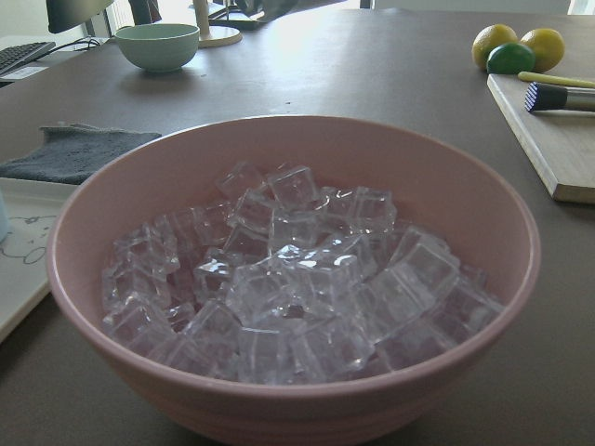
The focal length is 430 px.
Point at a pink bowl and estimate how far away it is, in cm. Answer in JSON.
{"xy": [444, 190], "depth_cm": 23.7}
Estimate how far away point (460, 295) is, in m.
0.162
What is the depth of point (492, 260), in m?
0.202
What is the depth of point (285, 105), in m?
0.569
